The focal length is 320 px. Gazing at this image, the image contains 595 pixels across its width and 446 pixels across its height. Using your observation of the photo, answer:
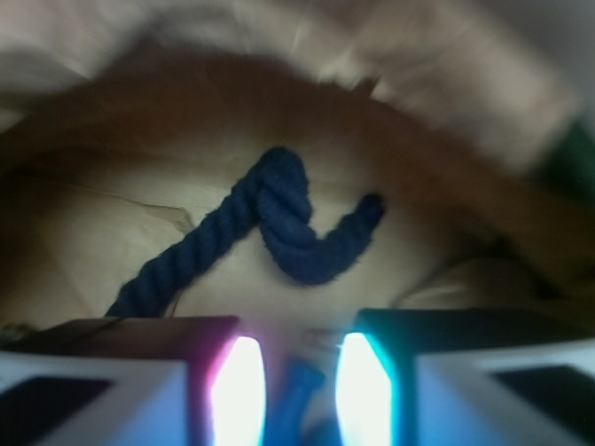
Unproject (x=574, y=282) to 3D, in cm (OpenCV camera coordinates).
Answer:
(8.5, 1.8, 9.4)

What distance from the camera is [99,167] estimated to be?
0.137 metres

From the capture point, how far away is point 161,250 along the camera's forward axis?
0.457 ft

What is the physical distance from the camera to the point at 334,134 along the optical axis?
0.142 metres

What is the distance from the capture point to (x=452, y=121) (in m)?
0.077

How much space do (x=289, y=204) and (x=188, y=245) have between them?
0.158 feet

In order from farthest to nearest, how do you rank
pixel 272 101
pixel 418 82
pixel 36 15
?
pixel 272 101, pixel 418 82, pixel 36 15

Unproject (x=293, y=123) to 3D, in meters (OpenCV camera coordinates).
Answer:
(-0.002, -0.043, 0.138)

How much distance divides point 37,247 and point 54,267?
0.040ft

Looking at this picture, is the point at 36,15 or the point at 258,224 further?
the point at 258,224

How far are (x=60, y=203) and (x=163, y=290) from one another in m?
0.061

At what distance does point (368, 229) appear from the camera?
151 millimetres

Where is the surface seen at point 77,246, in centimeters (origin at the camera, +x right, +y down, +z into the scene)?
(-9.6, 1.0, 13.3)

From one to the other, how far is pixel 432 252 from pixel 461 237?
17 millimetres

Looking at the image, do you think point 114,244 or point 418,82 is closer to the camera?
point 418,82

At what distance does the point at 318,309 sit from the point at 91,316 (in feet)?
0.327

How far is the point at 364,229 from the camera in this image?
14.9 centimetres

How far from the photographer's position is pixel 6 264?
126 millimetres

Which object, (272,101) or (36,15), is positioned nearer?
(36,15)

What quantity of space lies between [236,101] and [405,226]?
0.325 ft

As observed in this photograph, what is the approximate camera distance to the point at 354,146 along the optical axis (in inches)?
5.71

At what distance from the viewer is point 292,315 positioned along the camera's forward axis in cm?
14.7

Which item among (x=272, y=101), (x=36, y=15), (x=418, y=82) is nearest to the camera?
(x=36, y=15)
